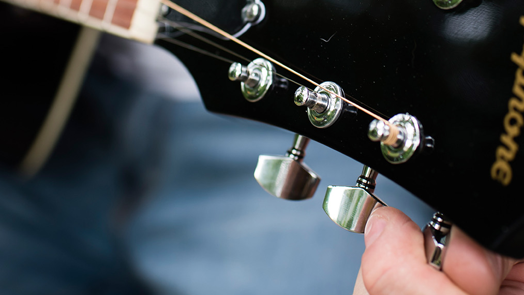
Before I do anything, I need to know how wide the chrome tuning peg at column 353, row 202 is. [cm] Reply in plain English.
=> The chrome tuning peg at column 353, row 202 is roughly 2.2 cm across.
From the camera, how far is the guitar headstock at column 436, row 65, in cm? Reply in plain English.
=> The distance between the lens and the guitar headstock at column 436, row 65 is 19.7 cm.
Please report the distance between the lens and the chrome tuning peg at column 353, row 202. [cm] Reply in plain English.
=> The camera depth at the chrome tuning peg at column 353, row 202 is 21.0 cm.
